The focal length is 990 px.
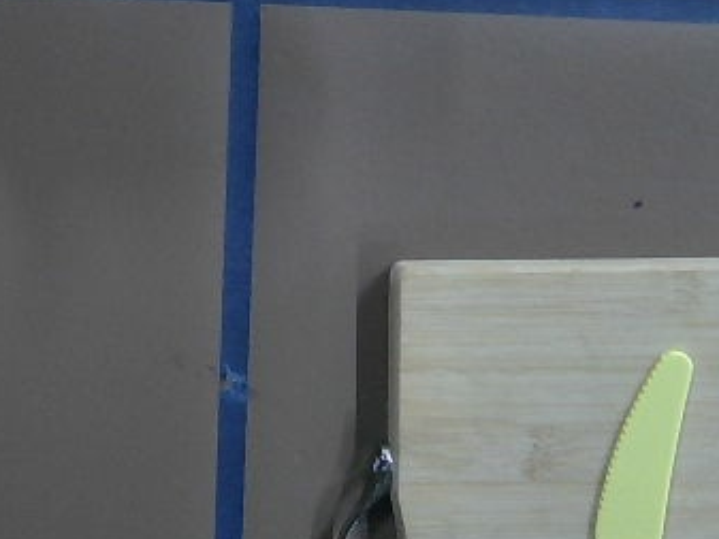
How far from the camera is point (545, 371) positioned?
344 millimetres

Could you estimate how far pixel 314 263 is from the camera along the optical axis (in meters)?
0.34

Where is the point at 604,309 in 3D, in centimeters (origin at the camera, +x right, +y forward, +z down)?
(8.2, 34.3, 1.3)

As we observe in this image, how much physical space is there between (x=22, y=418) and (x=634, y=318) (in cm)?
21.1

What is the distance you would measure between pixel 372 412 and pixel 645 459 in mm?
94

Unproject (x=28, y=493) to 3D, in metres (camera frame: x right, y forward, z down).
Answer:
(-0.114, 0.340, 0.078)

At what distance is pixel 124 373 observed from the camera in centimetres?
33.8

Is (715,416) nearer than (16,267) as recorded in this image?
No

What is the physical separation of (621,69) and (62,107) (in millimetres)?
190

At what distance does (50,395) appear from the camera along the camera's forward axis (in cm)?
33.6

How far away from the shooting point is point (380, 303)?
345mm

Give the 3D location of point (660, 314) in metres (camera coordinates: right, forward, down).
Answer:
(0.101, 0.346, 0.015)

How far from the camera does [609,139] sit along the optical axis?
346 millimetres

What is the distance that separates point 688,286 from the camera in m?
0.35

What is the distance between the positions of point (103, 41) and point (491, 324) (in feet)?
0.53

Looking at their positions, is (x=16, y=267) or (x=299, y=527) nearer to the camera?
(x=16, y=267)

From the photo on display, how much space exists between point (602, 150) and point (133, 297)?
6.63 inches

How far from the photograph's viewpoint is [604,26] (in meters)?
0.34

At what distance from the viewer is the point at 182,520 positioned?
0.35m

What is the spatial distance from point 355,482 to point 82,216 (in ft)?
0.43
